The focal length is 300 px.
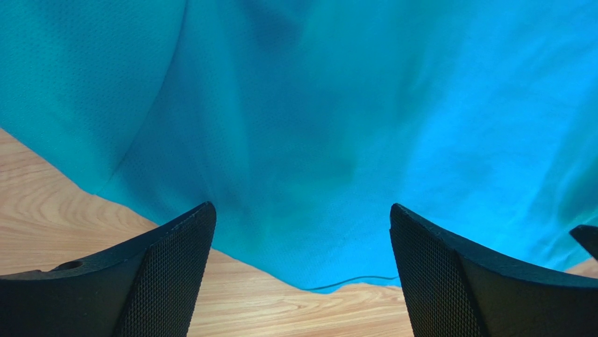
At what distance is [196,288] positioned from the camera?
12.5cm

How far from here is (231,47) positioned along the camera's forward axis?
0.127 m

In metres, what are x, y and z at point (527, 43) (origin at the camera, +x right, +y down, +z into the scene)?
(0.130, -0.074, 0.173)

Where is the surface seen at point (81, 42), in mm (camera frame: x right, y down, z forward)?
(-79, -46, 107)

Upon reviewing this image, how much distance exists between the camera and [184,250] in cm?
11.0

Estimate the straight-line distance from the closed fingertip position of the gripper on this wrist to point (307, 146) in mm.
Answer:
34

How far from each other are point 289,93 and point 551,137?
0.200 meters

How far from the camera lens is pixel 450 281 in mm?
87

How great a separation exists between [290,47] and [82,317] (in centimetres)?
11.8

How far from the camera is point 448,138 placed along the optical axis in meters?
0.188

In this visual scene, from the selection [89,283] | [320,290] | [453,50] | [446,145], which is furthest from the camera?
[320,290]

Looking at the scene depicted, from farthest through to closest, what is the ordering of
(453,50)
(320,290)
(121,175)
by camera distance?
1. (320,290)
2. (453,50)
3. (121,175)

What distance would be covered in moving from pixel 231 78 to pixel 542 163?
0.777 feet

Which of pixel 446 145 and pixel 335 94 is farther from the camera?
pixel 446 145

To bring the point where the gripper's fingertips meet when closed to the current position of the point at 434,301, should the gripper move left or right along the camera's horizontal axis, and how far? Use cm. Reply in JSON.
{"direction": "right", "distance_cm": 4.3}

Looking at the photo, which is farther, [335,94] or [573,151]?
[573,151]

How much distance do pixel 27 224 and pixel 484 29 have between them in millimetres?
245

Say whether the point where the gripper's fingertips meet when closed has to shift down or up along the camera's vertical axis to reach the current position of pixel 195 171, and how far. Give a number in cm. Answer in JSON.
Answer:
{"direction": "up", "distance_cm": 1.9}

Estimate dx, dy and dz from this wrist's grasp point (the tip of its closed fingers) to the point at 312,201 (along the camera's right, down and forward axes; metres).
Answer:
(0.006, -0.002, 0.029)

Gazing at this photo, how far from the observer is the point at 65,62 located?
108mm

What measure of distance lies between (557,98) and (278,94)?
0.191 m

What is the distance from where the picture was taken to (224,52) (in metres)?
0.127

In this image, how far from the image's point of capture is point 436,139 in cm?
18.5

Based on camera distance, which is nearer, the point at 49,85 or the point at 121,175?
the point at 49,85

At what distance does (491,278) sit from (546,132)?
0.201m

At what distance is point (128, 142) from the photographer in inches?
5.17

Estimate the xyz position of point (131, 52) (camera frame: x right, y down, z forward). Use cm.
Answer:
(-6.5, -4.5, 11.4)
